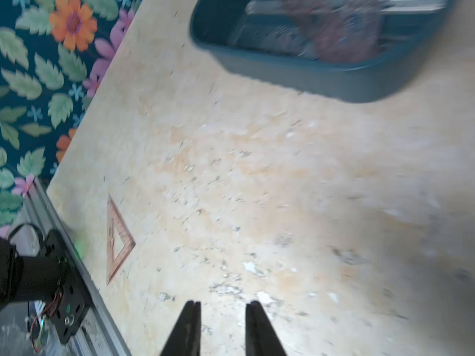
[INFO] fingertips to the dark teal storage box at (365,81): 6.9 in.
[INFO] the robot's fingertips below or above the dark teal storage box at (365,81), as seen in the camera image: Below.
